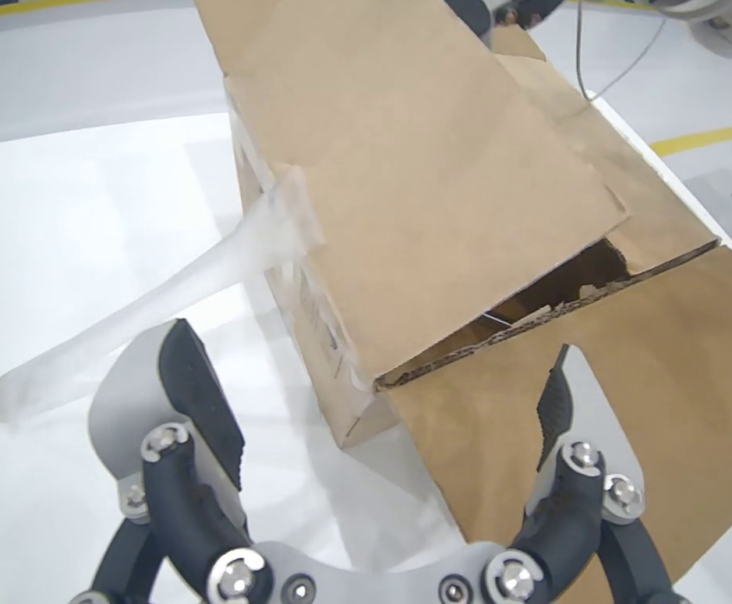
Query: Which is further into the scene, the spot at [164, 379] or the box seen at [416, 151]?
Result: the box seen at [416, 151]
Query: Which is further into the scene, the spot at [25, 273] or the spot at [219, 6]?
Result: the spot at [25, 273]
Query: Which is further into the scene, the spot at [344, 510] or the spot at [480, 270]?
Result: the spot at [344, 510]
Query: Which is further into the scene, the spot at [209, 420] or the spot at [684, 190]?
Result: the spot at [684, 190]
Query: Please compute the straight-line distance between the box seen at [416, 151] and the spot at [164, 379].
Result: roughly 14.5 centimeters
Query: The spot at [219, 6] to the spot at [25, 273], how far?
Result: roughly 28.1 centimeters
